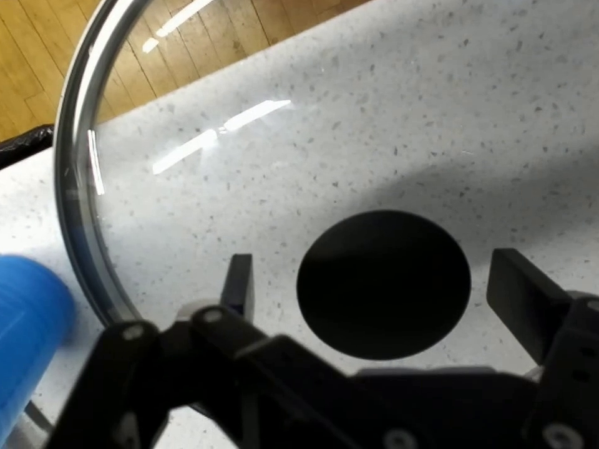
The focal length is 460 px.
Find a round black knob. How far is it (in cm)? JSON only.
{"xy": [384, 284], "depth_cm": 15.2}
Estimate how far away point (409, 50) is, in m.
0.185
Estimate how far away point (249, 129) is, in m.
0.201
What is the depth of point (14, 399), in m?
0.188
